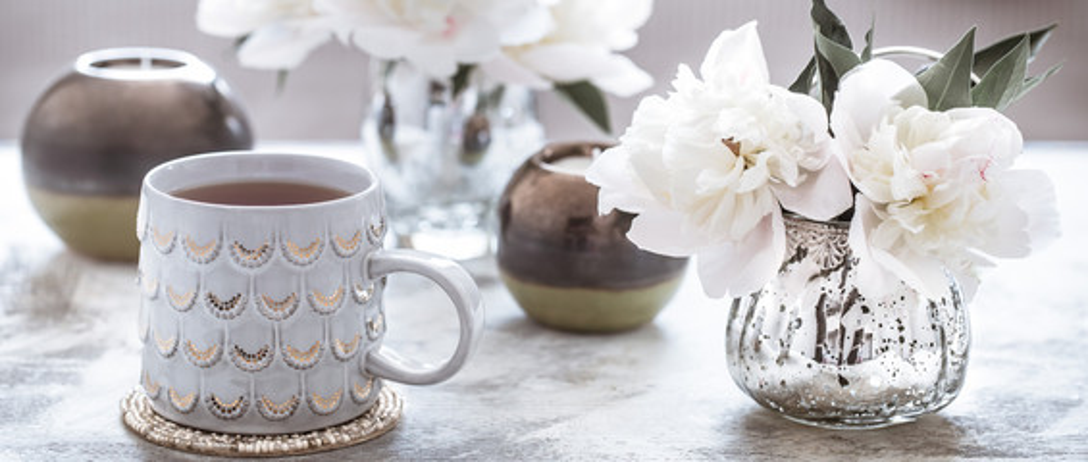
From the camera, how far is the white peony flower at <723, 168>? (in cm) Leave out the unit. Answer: 80.8
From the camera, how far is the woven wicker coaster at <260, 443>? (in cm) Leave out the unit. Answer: 83.5
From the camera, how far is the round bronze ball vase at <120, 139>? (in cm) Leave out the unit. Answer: 103.2
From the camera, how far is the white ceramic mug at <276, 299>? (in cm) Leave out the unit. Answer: 82.7
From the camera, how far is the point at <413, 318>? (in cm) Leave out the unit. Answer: 99.4
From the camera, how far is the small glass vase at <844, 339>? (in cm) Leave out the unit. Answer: 85.2
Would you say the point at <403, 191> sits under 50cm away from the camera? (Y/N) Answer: N
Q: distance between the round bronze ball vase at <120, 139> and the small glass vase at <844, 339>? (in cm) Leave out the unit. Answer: 36.6
